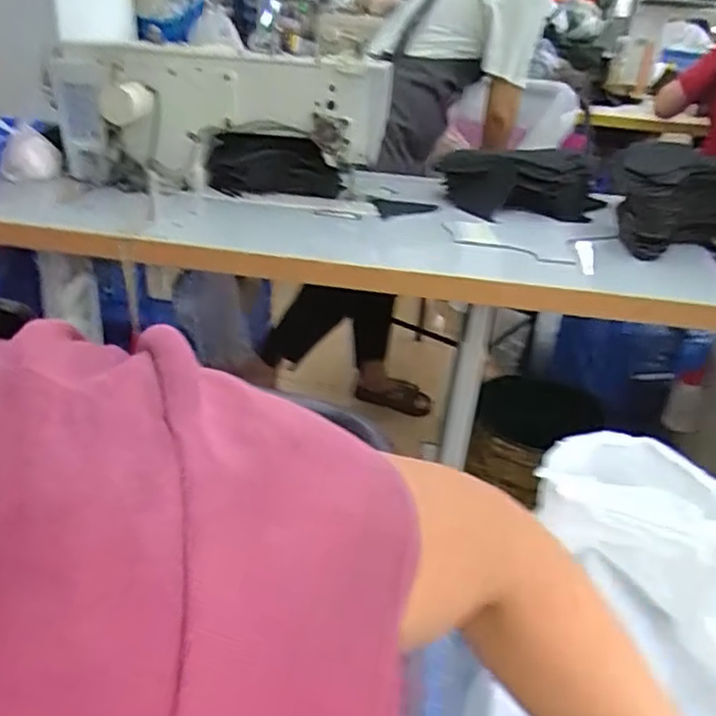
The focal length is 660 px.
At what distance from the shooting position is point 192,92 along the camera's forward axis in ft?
3.592

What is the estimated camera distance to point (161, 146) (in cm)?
114.0

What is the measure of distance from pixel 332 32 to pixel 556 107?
1090mm

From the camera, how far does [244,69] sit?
1.062m

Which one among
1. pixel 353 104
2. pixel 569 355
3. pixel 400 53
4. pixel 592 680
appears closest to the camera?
pixel 592 680

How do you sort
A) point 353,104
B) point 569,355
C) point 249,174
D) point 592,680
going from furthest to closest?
point 569,355
point 249,174
point 353,104
point 592,680

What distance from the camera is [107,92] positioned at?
1.049m

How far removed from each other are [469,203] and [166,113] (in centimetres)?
54.3

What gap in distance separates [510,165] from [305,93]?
36.3 cm

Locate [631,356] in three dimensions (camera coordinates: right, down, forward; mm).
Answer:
(567, -3, 1381)

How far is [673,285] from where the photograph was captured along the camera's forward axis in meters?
0.923

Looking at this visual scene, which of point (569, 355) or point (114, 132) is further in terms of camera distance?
point (569, 355)

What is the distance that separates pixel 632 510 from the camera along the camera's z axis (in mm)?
437

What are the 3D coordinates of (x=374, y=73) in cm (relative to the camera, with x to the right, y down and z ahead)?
(2.6, -45.8, 106.0)

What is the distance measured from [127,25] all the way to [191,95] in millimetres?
1346

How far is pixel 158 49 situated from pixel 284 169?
0.918 feet

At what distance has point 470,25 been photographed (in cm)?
143.6

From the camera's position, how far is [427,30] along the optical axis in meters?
1.419

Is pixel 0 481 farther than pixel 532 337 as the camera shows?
No

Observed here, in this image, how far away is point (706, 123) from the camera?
1.856m

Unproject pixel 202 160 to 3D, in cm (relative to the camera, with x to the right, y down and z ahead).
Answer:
(-26.9, -34.1, 113.8)

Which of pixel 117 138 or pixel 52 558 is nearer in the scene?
pixel 52 558

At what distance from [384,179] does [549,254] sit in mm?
427
